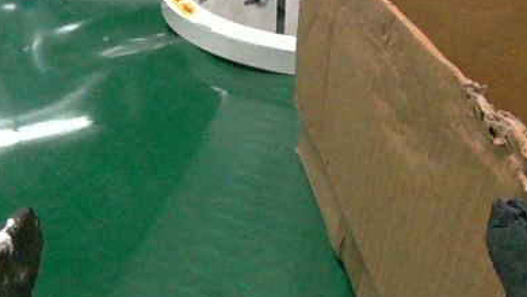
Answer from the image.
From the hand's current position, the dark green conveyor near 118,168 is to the left.
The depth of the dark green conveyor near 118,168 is 50.2 centimeters.
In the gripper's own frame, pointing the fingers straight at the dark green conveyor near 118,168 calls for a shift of 10.2 centimeters to the left and 23.9 centimeters down.
